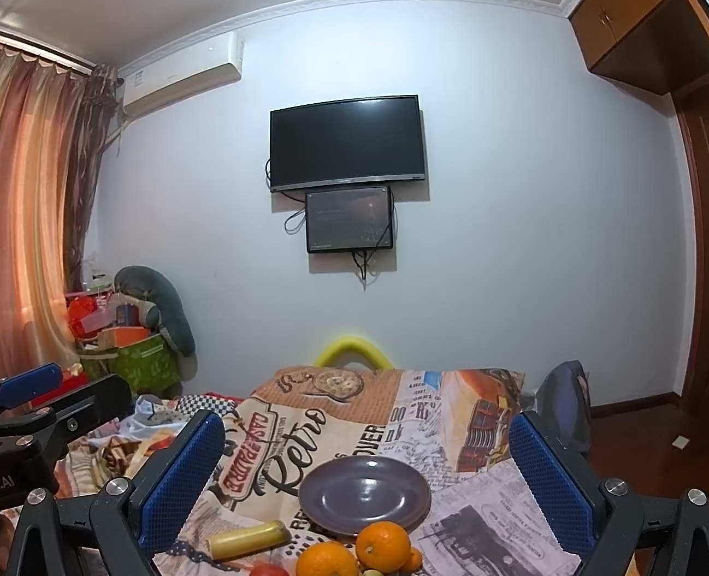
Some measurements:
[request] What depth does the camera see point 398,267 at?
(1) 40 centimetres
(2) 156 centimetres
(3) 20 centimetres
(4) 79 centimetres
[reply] 2
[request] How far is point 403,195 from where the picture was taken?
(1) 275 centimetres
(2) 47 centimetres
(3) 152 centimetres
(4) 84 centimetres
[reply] 3
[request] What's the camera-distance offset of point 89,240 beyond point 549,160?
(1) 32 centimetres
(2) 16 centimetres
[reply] 1
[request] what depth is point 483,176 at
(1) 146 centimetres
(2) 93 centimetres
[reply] 1
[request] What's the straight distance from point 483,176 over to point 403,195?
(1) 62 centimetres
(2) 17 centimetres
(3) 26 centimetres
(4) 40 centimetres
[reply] 4
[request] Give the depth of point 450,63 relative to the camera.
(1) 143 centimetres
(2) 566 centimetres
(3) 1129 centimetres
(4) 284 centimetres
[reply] 1
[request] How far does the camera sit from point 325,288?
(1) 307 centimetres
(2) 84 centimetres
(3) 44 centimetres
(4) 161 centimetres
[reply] 4
